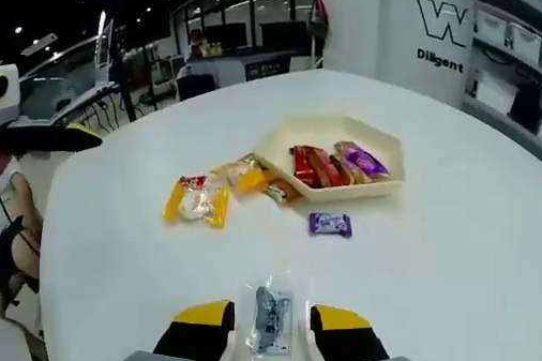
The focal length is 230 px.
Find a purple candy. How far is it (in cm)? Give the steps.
Pixel: (321, 223)
Endpoints: (309, 223), (351, 226)
Size in pixels = sqrt((351 - 309)^2 + (226 - 223)^2) = 42 px
Actual size: about 4.4 cm
Depth = focal length * actual size / size in pixels = 230 * 4.4 / 42 = 24.1 cm
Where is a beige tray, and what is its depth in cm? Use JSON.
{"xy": [306, 130], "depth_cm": 37.1}
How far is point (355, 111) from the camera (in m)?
0.485
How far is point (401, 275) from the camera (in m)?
0.176
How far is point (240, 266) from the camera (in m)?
0.199
